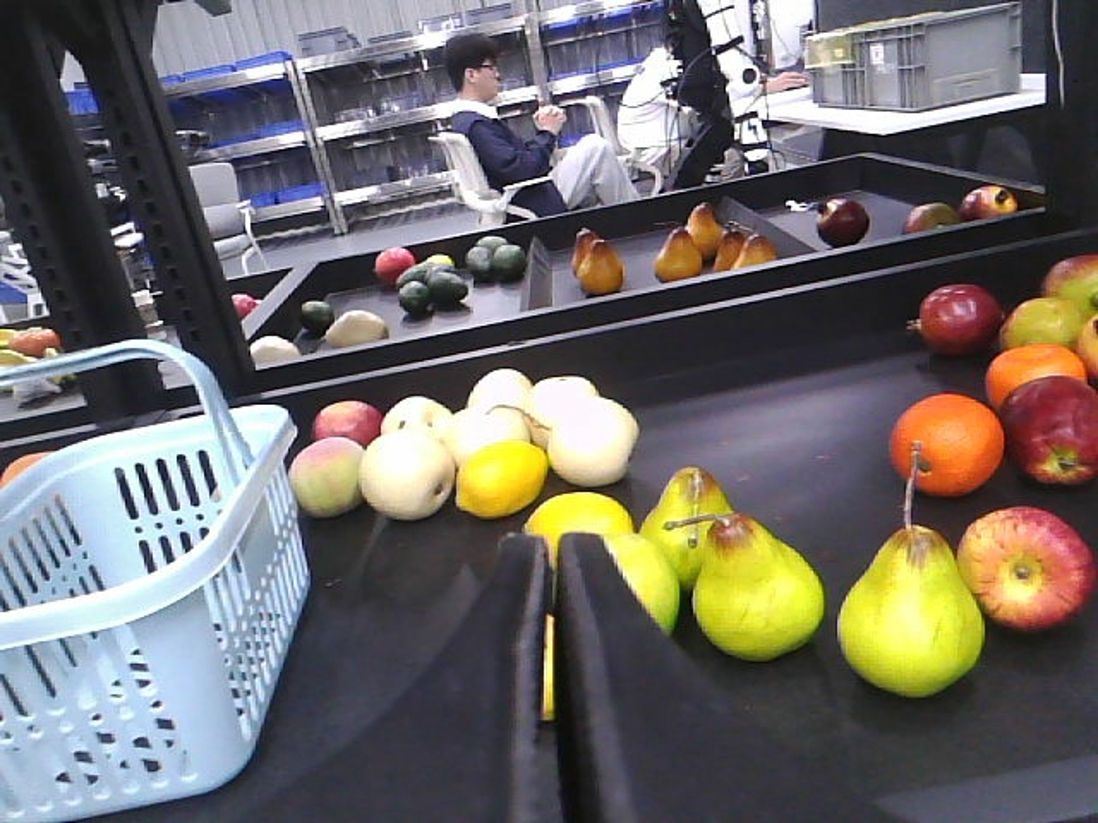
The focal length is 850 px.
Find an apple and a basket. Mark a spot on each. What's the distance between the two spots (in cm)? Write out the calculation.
Apple: at (1023, 561), depth ~ 47.5 cm
Basket: at (155, 575), depth ~ 43.5 cm
Difference in the image plane ~ 46.4 cm
Depth difference = 47.5 - 43.5 = 4.0 cm
Straight-line distance = sqrt(difference in the image plane**2 + depth difference**2) = sqrt(46.4**2 + 4.0**2) = 46.6 cm
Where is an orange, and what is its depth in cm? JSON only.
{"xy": [958, 432], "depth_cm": 61.7}
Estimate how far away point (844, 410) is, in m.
0.821
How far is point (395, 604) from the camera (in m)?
0.656
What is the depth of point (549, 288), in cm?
147.4
